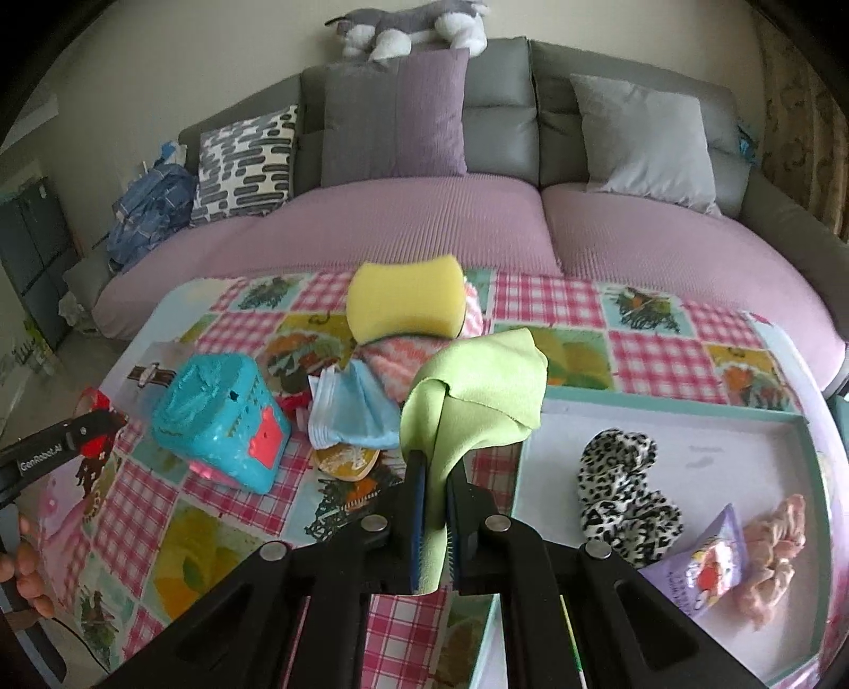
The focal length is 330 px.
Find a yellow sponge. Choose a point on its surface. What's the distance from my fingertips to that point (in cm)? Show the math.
Where the fingertips would meet: pixel (432, 464), depth ~ 12.9 cm
Yellow sponge: pixel (405, 299), depth ~ 25.5 cm
Ahead = object depth - fingertip depth = 25.5 - 12.9 = 12.6 cm
Right of the fingertips ~ -2.0 cm
Down from the fingertips ~ -9.6 cm
Total distance = sqrt(ahead**2 + right**2 + down**2) = sqrt(12.6**2 + (-2.0)**2 + (-9.6)**2) = 16.0 cm
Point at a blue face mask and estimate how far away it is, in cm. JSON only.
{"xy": [352, 411], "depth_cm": 22.9}
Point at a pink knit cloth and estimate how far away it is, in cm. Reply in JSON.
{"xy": [403, 361], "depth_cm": 27.2}
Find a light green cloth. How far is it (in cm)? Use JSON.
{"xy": [477, 392], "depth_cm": 12.7}
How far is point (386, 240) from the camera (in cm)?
50.3
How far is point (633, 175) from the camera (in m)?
0.553
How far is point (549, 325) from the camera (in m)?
0.313
